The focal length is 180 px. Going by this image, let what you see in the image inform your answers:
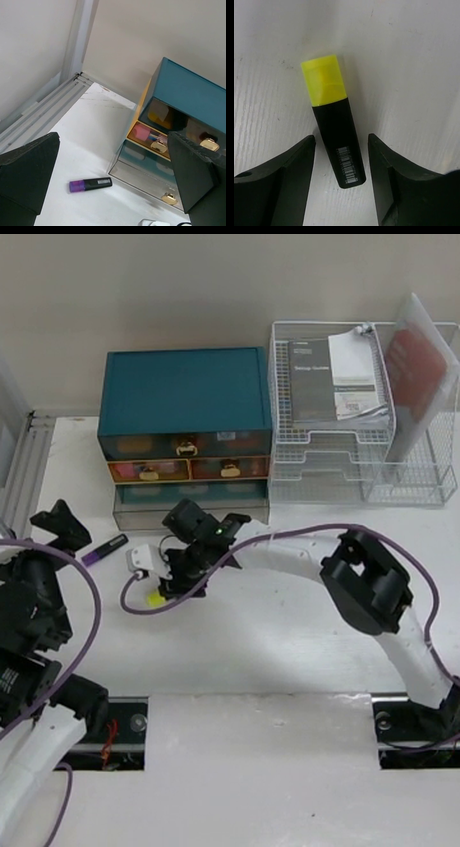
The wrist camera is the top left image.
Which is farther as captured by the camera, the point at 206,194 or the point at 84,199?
the point at 84,199

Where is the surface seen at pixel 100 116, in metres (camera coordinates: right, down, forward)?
(-0.043, 0.012, 0.625)

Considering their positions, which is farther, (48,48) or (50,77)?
(50,77)

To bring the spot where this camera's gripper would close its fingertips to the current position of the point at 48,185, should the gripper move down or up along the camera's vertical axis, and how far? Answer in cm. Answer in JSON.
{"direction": "down", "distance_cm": 3.0}

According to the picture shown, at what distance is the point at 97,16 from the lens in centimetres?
64.0

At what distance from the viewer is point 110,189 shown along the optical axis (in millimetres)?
457

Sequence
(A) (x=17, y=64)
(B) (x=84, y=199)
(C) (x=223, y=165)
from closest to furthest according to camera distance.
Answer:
(C) (x=223, y=165)
(B) (x=84, y=199)
(A) (x=17, y=64)

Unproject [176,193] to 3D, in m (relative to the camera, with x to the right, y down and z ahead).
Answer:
(0.180, 0.227, 0.509)

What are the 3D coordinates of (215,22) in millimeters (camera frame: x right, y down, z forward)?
(297, -261, 522)

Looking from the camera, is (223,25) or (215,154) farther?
(223,25)

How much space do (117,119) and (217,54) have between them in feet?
1.253

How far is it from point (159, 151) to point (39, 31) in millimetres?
458

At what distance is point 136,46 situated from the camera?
0.647 m

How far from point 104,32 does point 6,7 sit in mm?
353

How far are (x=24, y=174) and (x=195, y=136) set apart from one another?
0.390 metres

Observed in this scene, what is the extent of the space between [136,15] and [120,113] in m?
0.329

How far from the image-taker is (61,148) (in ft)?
1.614

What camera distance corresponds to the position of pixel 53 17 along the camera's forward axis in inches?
21.57

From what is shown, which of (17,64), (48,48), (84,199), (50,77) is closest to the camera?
(84,199)

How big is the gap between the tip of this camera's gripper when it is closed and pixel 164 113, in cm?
27.4

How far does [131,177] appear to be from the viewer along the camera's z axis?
0.499m

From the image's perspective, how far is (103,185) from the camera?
1.467ft

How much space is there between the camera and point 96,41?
69.4 centimetres

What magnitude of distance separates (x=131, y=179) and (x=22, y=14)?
0.480m

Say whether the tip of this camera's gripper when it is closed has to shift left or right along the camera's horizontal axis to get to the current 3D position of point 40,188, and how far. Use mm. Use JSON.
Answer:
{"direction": "left", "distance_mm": 44}

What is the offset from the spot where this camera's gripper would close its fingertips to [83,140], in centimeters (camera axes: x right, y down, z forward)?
(-8.5, 6.1, 38.3)

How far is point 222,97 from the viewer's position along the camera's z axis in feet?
1.649
